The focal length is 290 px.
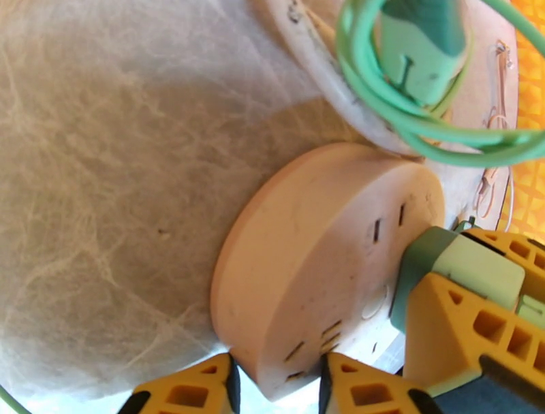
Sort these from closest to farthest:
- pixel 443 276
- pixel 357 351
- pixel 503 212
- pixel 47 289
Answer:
pixel 47 289 < pixel 443 276 < pixel 357 351 < pixel 503 212

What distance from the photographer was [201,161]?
6.9 centimetres

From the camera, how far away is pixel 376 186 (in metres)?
0.068

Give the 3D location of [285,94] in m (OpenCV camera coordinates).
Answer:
(0.003, -0.035, 0.075)

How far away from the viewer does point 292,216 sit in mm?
69

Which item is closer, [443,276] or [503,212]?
[443,276]

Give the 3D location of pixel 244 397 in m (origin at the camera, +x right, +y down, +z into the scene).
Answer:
(-0.015, 0.091, 0.123)

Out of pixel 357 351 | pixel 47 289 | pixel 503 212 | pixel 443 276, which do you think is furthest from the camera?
pixel 503 212

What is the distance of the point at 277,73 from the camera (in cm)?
7.1

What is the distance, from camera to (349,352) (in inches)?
3.79

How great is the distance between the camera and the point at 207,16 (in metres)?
0.054

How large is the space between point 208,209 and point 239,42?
4.5 centimetres

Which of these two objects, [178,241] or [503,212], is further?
[503,212]

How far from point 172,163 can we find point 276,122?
31 millimetres

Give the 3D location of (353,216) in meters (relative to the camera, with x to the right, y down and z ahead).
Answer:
(0.019, -0.001, 0.067)

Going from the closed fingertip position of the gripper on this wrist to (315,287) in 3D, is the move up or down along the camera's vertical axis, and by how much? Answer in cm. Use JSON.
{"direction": "up", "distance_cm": 3.2}

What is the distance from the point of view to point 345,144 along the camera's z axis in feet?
0.288

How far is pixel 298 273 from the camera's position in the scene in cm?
6.3

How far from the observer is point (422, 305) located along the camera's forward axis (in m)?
0.076

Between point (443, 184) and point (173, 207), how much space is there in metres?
0.165

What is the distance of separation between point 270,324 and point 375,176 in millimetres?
44

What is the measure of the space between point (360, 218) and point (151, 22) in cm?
6.9

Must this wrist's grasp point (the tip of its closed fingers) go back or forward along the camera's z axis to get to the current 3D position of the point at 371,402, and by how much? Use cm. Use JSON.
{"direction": "back", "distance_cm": 2.0}

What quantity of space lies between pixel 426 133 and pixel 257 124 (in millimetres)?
44

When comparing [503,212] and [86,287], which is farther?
[503,212]

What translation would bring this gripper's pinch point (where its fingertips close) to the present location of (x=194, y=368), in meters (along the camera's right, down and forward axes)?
(-0.026, -0.003, -0.015)

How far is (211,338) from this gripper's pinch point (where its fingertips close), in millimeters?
26
